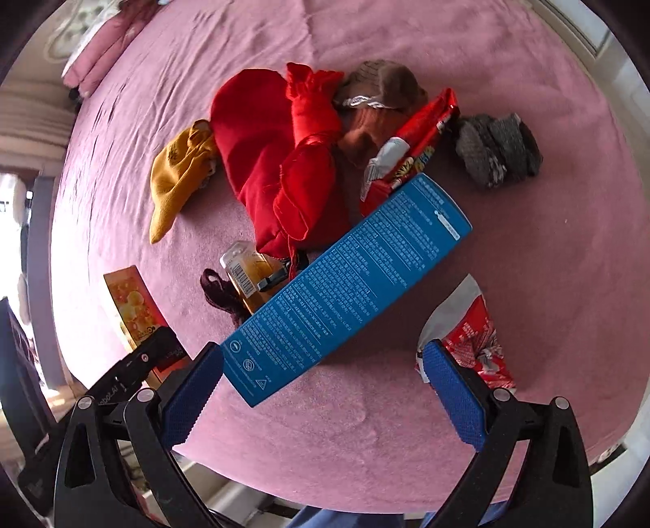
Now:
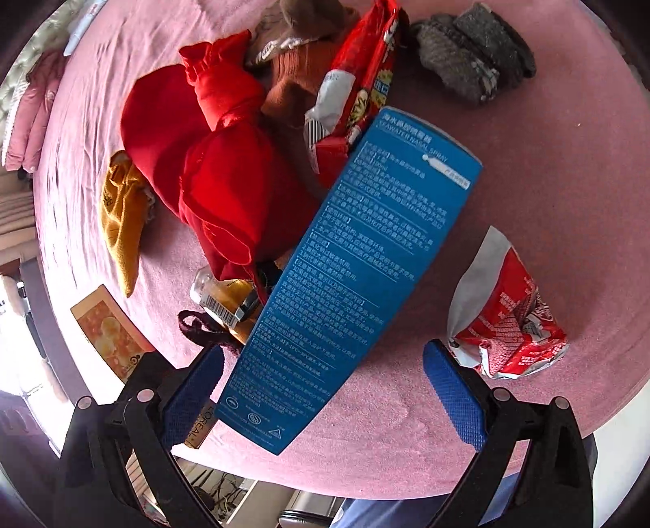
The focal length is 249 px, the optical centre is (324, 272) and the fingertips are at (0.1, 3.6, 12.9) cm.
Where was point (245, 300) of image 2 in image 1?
[271, 275]
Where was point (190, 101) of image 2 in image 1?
[279, 108]
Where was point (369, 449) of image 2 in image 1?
[318, 447]
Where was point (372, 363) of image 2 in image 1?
[347, 363]
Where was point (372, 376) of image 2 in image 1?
[345, 374]
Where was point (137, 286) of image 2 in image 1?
[163, 238]
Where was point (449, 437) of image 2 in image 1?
[394, 452]
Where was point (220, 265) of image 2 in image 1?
[265, 240]
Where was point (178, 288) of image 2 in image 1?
[203, 253]
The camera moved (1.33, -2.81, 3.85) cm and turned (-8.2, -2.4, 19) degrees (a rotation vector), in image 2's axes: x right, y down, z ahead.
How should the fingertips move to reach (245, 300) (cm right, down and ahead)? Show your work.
Match in image 1: (271, 275)
Lens distortion: small
Without the rotation = (271, 275) rotated by (8.2, 2.4, -19) degrees = (279, 255)
Shift in y = 255 - 300 = -45 px
Pixels from centre = 255 - 272 = -17 px
Depth = (focal length × move down - pixels from centre × move ahead) / shift = (249 × (-2.81) - (-17) × 3.85) / (-45) = (-699.69 - (-65.45)) / (-45) = -634.24 / (-45) = 14.1 cm
Right of the camera = (x - centre x) × depth / focal length = (245 - 324) × 14.1 / 249 = -4.5 cm
Down from the camera = (y - centre y) × depth / focal length = (300 - 272) × 14.1 / 249 = 1.6 cm
Offset = (right, down, depth) - fingertips = (-4.5, 1.6, 14.1) - (0.1, 3.6, 12.9) = (-4.6, -2.0, 1.2) cm
Between the fingers? no
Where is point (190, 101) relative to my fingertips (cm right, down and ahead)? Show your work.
Match in image 1: (279, 108)
Lens distortion: too large to triangulate
Estimated depth ≈ 12.1 cm
Right of the camera ≈ -9.1 cm
Down from the camera ≈ -11.7 cm
Offset = (right, down, depth) - fingertips = (-9.1, -11.7, 12.1) - (0.1, 3.6, 12.9) = (-9.2, -15.3, -0.8) cm
Between the fingers? no
